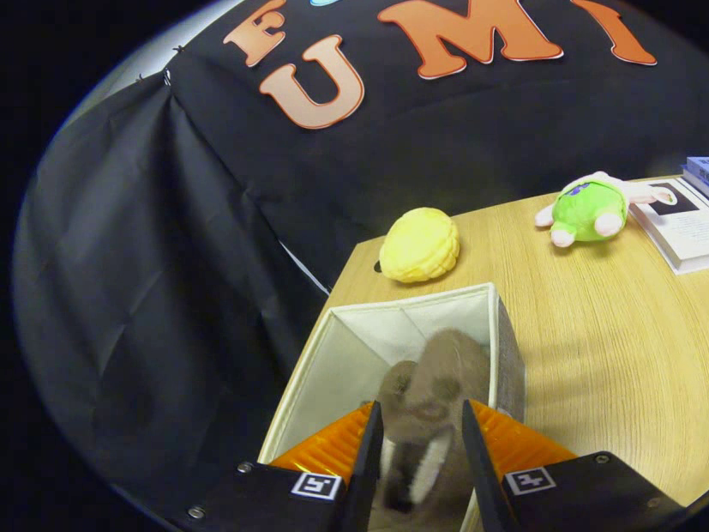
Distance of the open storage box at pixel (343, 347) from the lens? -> 0.312m
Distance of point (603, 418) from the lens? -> 0.159m
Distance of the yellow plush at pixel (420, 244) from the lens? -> 0.465m
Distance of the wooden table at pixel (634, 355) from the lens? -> 0.184m
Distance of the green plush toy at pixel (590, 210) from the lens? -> 0.286m
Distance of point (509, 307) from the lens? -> 0.367m
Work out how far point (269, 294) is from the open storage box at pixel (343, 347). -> 0.688m
